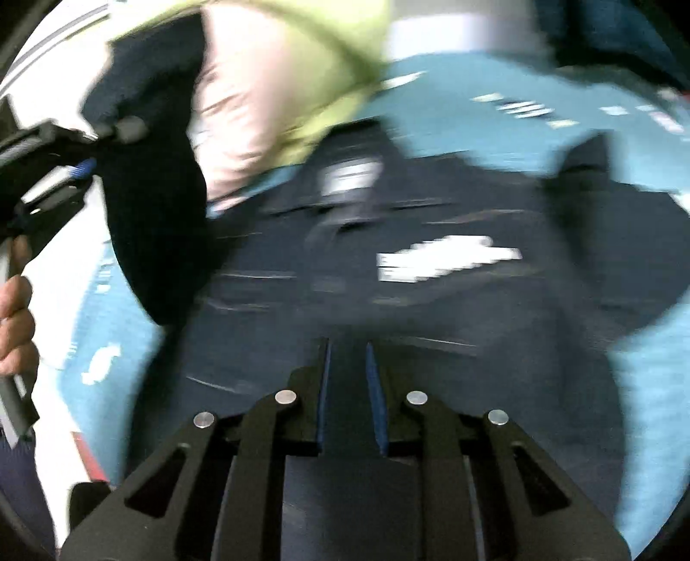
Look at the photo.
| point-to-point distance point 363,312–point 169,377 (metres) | 0.237 |
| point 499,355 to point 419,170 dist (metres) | 0.215 |
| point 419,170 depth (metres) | 0.276 |
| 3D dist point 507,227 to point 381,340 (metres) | 0.150 |
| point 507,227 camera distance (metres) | 0.204 |
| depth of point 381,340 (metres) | 0.194 |
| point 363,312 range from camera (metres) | 0.212 |
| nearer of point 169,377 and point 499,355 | point 499,355 |
